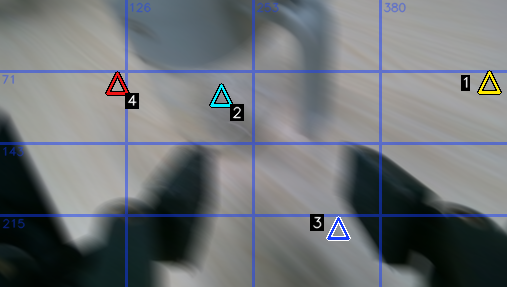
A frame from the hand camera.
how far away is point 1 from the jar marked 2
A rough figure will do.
0.20 m

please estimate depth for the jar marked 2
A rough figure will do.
0.13 m

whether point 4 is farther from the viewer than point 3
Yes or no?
Yes

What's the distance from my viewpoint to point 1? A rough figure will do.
0.19 m

